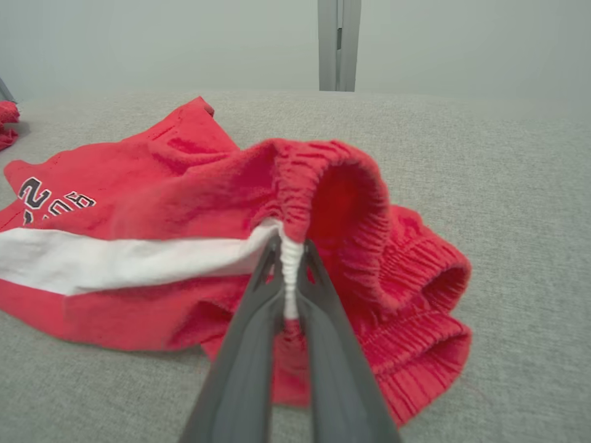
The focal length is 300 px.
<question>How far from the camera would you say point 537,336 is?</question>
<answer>approximately 5.5 inches</answer>
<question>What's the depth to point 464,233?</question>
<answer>approximately 7.1 inches</answer>
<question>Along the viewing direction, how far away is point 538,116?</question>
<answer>approximately 11.2 inches</answer>
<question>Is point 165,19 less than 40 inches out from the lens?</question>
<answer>yes</answer>
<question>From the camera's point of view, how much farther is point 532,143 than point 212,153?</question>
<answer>approximately 1.7 inches</answer>
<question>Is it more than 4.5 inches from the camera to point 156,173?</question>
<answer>yes</answer>
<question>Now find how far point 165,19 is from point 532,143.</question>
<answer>approximately 27.9 inches</answer>
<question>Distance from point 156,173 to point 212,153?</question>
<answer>approximately 1.5 inches</answer>
